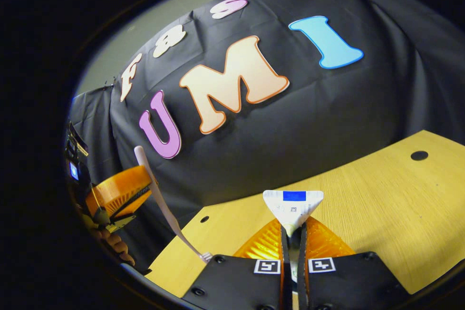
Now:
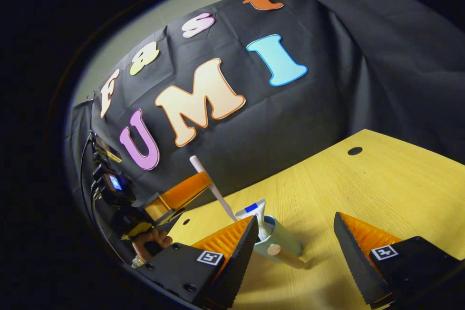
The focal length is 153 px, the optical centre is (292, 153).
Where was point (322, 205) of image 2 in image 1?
[386, 221]
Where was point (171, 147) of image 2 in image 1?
[195, 134]
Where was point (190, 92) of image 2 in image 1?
[221, 71]
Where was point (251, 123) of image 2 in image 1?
[295, 111]
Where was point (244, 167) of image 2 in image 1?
[281, 163]
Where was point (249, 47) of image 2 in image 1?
[292, 26]
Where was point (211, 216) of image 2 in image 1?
[236, 215]
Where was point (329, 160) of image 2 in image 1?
[389, 165]
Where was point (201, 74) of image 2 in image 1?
[235, 52]
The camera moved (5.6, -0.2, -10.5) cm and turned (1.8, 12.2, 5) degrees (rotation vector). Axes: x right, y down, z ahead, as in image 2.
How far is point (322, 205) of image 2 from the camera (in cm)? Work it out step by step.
Match in image 1: (386, 221)
Lens distortion: too large to triangulate
Estimated depth: about 31.9 cm
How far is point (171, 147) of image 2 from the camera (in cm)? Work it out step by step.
Match in image 1: (195, 134)
Lens distortion: too large to triangulate
Estimated depth: about 49.4 cm
